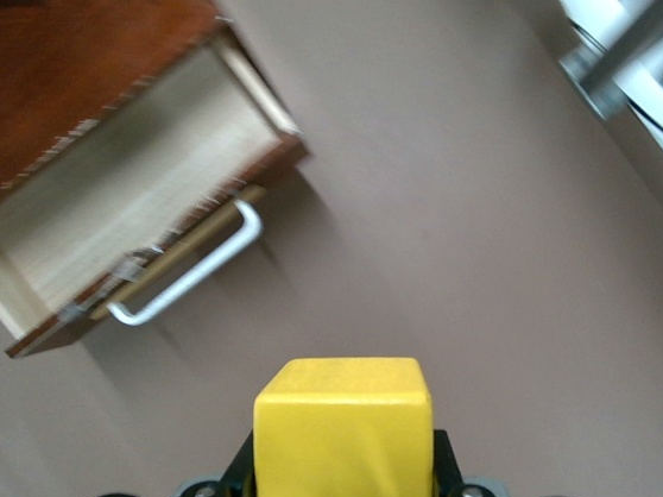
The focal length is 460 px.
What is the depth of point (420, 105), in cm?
58.4
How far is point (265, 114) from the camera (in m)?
0.456
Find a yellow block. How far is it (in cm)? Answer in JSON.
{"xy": [341, 425], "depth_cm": 12.6}
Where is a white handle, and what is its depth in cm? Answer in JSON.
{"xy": [250, 231], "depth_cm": 43.2}
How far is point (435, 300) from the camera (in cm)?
58.4
